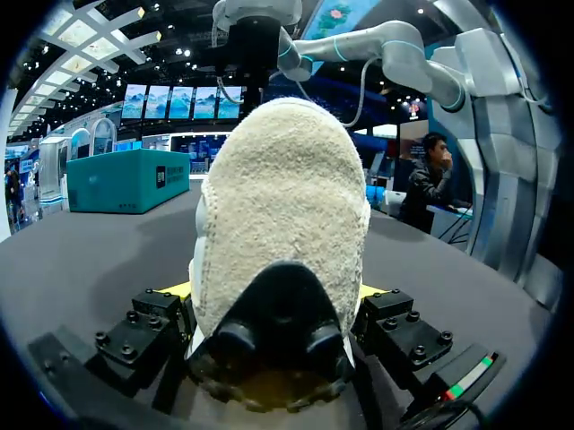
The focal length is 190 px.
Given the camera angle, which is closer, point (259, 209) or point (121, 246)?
point (259, 209)

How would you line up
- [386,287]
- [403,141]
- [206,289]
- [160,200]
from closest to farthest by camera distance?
1. [206,289]
2. [386,287]
3. [160,200]
4. [403,141]

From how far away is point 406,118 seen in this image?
3.67m

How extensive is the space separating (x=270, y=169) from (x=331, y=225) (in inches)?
1.12

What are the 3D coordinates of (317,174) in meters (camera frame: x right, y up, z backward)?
(0.013, 0.014, -0.066)

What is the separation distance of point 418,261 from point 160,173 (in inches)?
21.76

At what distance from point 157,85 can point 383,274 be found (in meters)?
6.20

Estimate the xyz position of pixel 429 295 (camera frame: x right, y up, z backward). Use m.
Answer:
(0.146, -0.080, -0.133)

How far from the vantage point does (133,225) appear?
0.26 meters

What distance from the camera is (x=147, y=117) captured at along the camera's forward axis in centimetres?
384.4

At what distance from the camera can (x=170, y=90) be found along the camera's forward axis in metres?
3.77

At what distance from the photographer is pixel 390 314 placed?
64 millimetres

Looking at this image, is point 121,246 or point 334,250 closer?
point 334,250

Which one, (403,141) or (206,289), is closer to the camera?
(206,289)

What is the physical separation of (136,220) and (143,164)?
122 millimetres

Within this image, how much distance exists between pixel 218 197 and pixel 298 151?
0.03m

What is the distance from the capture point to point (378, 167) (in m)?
2.23

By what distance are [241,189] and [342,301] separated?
2.11 inches

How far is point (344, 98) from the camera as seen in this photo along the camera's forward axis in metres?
2.59

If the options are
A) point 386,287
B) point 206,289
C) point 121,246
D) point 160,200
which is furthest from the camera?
point 160,200

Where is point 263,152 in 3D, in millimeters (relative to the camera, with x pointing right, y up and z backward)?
(-6, 22, -65)

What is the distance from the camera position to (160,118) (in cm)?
397.3

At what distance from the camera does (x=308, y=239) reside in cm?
6.1
